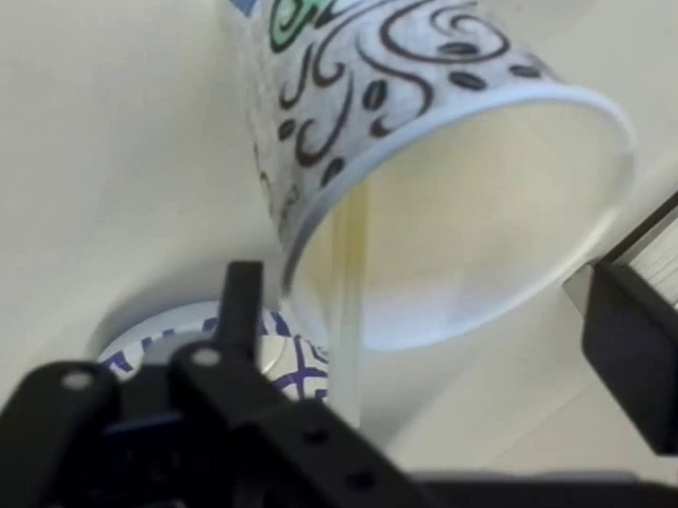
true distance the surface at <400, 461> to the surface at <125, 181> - 43 centimetres.
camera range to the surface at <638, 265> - 46 centimetres.
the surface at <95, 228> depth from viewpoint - 29 centimetres.
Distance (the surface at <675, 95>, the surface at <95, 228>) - 27 centimetres.
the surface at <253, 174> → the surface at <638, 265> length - 26 centimetres.
